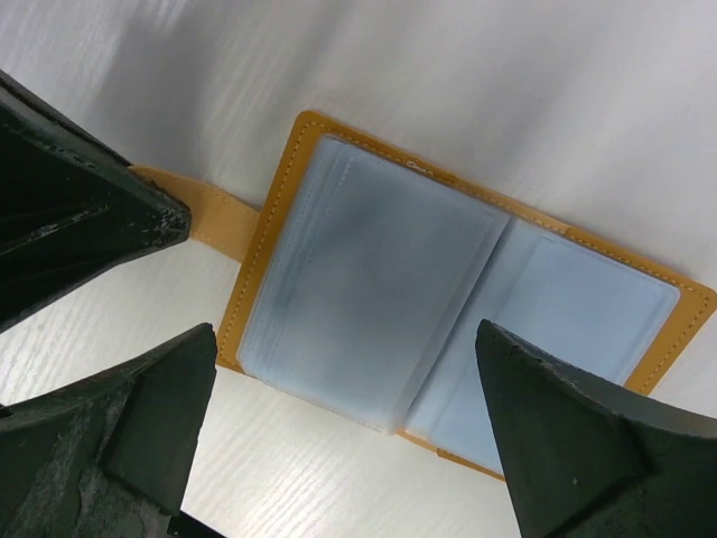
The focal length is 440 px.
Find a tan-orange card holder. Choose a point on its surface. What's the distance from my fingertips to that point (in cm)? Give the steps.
Where the fingertips would meet: at (347, 332), depth ≈ 14.9 cm
Tan-orange card holder: at (303, 260), depth ≈ 15.8 cm
Ahead = object depth − fingertip depth = 15.8 − 14.9 = 0.9 cm
Right of the fingertips ≈ -1.6 cm
Down from the fingertips ≈ -2.5 cm
Straight-line distance = √(ahead² + right² + down²) = √(0.9² + (-1.6)² + (-2.5)²) = 3.1 cm
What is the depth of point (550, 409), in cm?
9.5
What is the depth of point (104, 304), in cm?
17.8
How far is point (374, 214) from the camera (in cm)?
15.1
